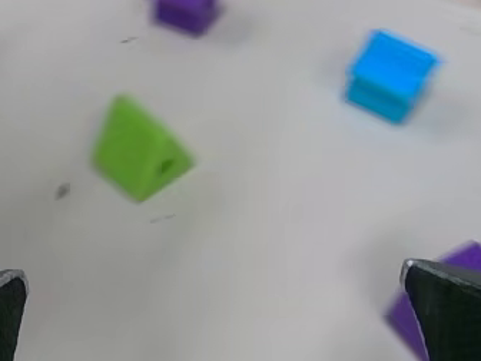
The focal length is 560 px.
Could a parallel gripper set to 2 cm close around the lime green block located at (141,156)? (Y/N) N
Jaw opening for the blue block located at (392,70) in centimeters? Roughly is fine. 3 cm
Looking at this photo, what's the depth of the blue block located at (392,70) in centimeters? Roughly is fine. 24 cm
